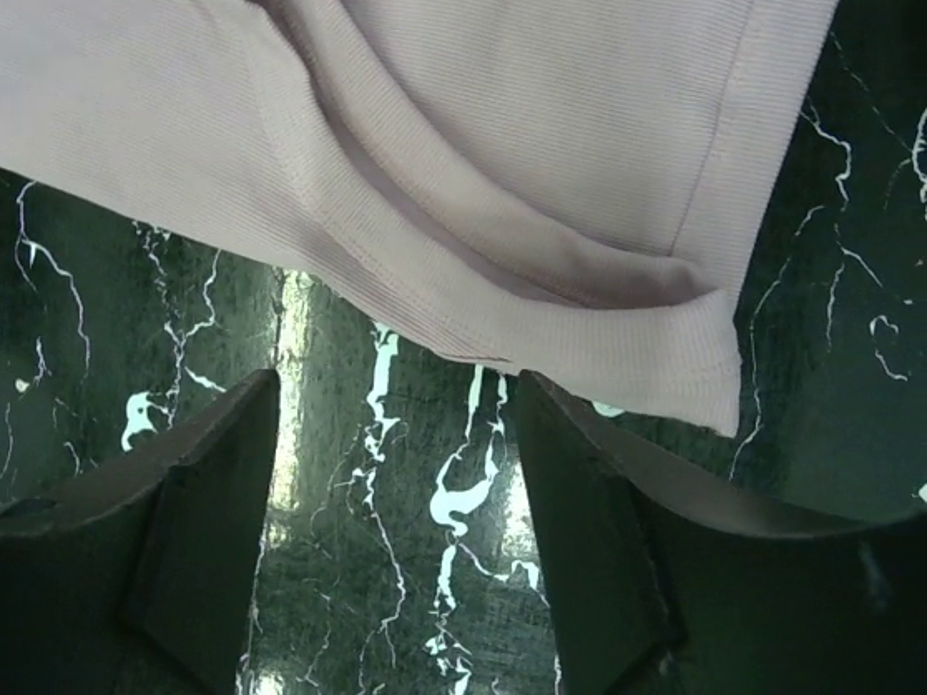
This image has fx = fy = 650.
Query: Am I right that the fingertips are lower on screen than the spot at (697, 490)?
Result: No.
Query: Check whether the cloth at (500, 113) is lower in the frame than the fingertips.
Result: No.
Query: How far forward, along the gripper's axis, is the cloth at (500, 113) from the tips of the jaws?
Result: 113 mm forward.
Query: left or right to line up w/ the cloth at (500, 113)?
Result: Going by the photo, right.
